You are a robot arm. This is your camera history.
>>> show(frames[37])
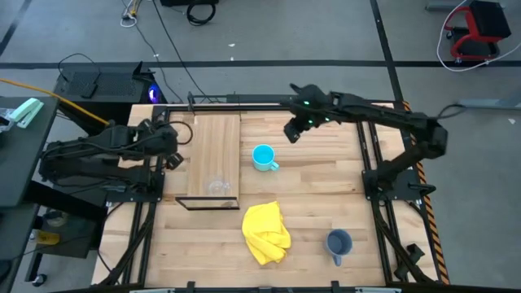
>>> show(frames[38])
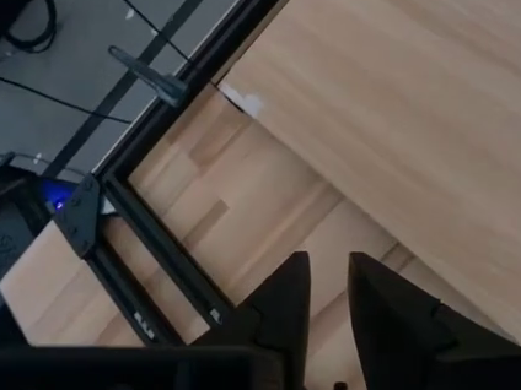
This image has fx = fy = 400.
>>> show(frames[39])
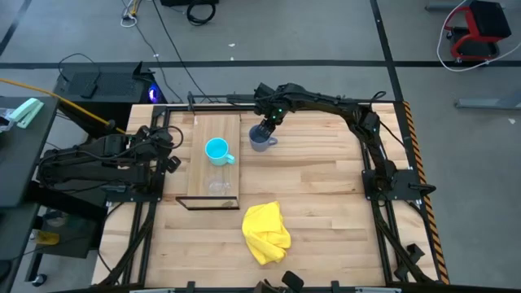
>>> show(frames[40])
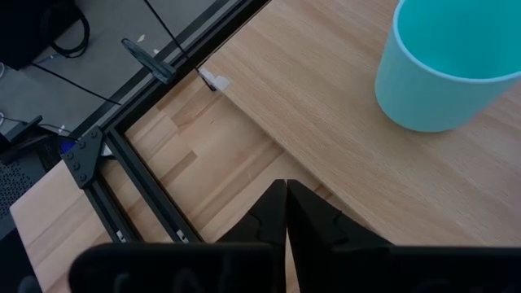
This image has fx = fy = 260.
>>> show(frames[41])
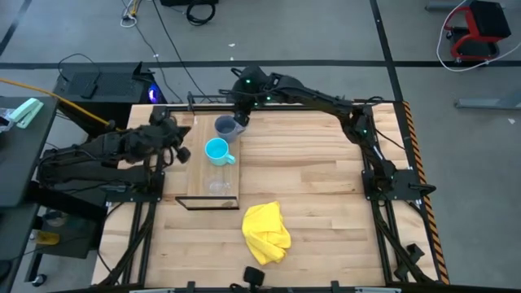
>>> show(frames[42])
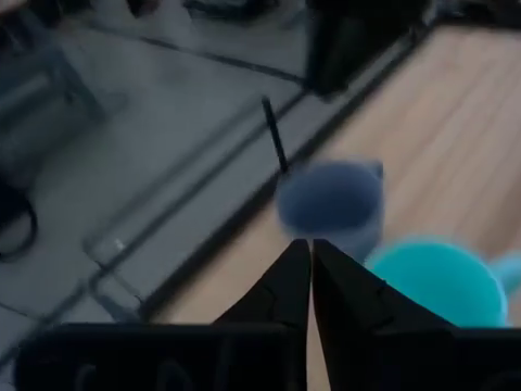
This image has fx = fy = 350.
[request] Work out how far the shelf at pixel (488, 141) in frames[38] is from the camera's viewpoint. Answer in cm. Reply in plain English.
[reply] By my estimate, the shelf at pixel (488, 141) in frames[38] is 24.2 cm from the camera.
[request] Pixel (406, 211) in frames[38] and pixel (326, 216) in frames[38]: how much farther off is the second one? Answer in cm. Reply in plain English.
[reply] From the camera, pixel (326, 216) in frames[38] is more distant than pixel (406, 211) in frames[38] by 6.5 cm.
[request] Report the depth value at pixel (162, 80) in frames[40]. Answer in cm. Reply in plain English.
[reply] The distance from the camera to pixel (162, 80) in frames[40] is 33.8 cm.
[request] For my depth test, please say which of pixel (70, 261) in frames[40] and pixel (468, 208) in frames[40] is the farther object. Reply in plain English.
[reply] Of pixel (70, 261) in frames[40] and pixel (468, 208) in frames[40], the more remote from the camera is pixel (70, 261) in frames[40].
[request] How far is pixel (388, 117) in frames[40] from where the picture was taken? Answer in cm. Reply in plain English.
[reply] Pixel (388, 117) in frames[40] is at a depth of 24.1 cm.
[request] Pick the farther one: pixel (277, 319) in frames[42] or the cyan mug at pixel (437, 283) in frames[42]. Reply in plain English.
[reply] Given pixel (277, 319) in frames[42] and the cyan mug at pixel (437, 283) in frames[42], the farther one from the lens is the cyan mug at pixel (437, 283) in frames[42].
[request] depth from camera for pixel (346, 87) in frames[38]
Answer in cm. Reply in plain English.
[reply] The camera depth at pixel (346, 87) in frames[38] is 28.8 cm.
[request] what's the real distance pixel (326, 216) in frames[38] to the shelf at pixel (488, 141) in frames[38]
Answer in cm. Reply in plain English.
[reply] A string stretched from pixel (326, 216) in frames[38] to the shelf at pixel (488, 141) in frames[38] would measure 12.9 cm.
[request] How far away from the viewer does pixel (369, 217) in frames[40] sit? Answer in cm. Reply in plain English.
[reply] The distance from the camera to pixel (369, 217) in frames[40] is 21.7 cm.
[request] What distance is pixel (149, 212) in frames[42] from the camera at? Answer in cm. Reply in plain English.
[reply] The z-distance from the camera to pixel (149, 212) in frames[42] is 177.1 cm.
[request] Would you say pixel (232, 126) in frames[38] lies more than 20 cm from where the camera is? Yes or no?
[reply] yes
